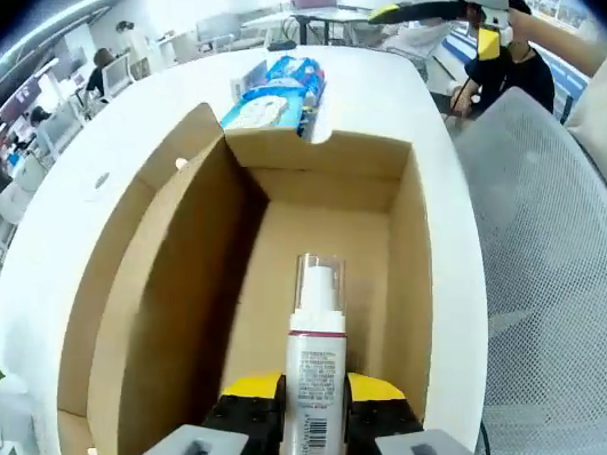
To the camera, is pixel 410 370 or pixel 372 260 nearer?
pixel 410 370

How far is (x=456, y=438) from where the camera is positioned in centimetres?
11.1

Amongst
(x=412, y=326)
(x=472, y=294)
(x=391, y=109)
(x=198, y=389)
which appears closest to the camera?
(x=412, y=326)

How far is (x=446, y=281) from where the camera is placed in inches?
7.62

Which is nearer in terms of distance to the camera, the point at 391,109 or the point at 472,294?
the point at 472,294

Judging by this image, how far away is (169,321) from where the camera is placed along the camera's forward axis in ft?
0.424

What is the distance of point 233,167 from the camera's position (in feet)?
0.661

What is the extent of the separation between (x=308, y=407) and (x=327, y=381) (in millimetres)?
16

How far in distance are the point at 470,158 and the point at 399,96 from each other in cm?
19.4

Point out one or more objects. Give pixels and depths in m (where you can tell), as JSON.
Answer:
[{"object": "long cardboard walls", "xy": [160, 309], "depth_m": 0.122}, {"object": "dark red band", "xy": [318, 334]}]

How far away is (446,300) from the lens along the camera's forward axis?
18.4 cm

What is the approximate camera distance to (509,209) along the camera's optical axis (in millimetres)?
217

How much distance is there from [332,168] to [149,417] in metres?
0.230

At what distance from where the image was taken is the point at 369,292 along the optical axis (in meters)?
0.192

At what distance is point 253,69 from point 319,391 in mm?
463

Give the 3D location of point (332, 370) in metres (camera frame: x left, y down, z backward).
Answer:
(-0.012, 0.063, -0.092)

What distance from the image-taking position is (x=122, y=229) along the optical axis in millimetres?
223

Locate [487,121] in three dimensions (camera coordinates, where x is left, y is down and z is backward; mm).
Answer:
(-267, -173, -258)
